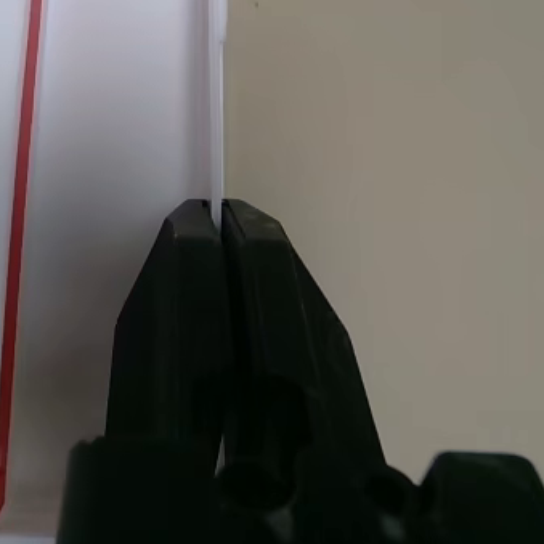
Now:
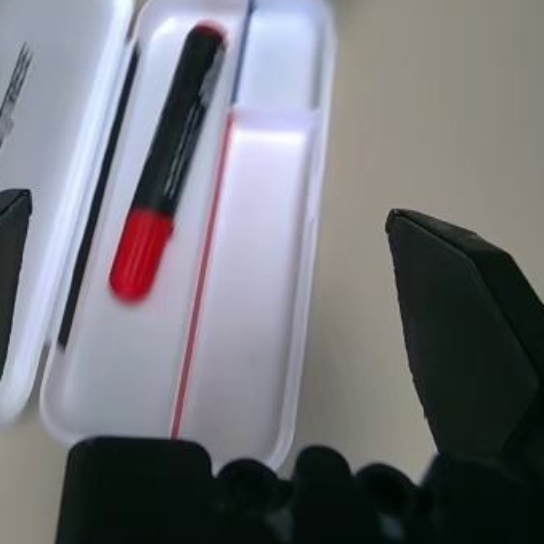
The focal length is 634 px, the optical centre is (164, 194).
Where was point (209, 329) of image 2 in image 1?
hidden
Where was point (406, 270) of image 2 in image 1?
on the gripper
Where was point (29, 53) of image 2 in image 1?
out of view
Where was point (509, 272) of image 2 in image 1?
on the gripper
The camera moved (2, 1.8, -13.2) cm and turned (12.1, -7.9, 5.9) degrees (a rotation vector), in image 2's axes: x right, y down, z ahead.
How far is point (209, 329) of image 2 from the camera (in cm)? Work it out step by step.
Same point in image 1: hidden, so can't triangulate
Depth ≈ 22.4 cm
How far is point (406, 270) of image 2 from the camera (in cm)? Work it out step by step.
Same point in image 1: it moves with the camera, so can't triangulate
Depth ≈ 11.5 cm
